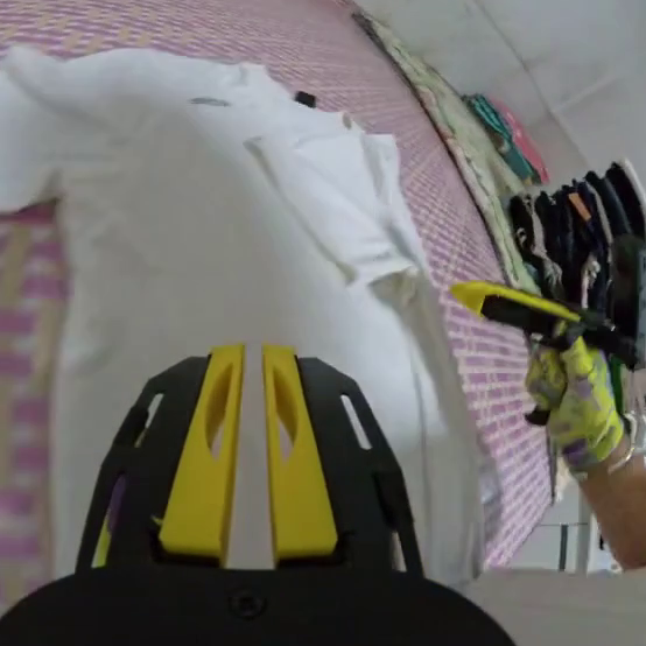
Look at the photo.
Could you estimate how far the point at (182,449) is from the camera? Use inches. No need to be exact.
About 3 in from the camera.
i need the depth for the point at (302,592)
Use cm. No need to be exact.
Approximately 4 cm.
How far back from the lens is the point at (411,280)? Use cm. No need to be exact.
The camera is 46 cm from the point at (411,280).
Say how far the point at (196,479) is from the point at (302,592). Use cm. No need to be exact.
The distance is about 4 cm.
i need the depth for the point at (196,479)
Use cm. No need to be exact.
7 cm, roughly.
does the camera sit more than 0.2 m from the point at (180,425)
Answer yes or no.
No
